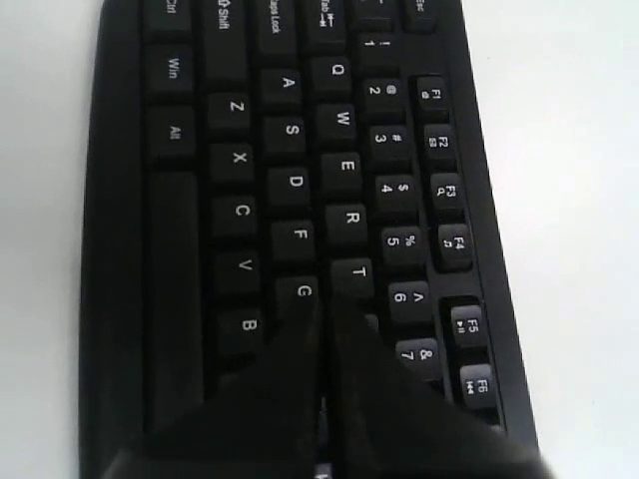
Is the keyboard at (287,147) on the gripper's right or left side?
left
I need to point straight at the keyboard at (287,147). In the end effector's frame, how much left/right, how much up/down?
1.2 cm to the left; 3.7 cm up
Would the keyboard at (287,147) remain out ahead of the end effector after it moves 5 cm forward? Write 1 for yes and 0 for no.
1
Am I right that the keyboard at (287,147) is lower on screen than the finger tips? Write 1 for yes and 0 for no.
0
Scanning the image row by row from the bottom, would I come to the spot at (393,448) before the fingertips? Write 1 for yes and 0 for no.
1
